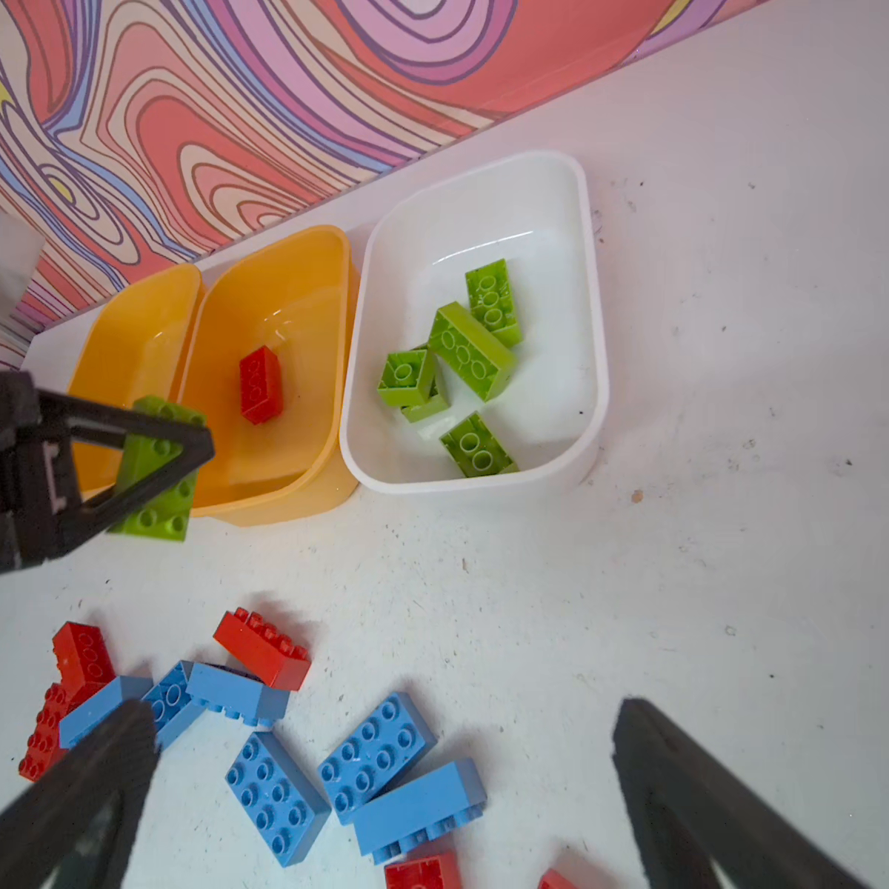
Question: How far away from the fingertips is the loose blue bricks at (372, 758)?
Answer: 22 cm

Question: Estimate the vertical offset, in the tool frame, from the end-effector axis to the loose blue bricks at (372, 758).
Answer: down: 19 cm

